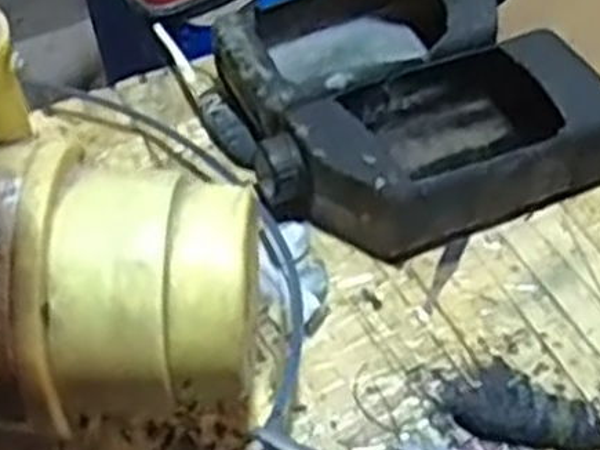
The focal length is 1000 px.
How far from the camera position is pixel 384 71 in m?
0.686

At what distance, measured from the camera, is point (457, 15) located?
710 mm

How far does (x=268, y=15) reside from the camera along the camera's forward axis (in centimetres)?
77.7

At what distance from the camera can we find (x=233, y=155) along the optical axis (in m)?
0.702

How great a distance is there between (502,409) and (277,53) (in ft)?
1.171

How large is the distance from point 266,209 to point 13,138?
265mm

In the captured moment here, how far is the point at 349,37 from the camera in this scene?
77.2 cm

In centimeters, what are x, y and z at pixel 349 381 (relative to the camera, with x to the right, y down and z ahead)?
(2.9, 9.2, 58.0)

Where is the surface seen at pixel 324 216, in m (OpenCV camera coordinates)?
(0.016, -0.005, 0.647)

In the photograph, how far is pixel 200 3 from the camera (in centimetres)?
111.0

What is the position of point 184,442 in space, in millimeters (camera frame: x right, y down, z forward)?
(-58, 108, 488)

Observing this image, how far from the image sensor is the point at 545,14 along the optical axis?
5.314ft

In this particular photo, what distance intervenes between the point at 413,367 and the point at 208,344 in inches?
9.04

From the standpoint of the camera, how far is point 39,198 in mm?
376

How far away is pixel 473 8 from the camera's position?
71.7 cm
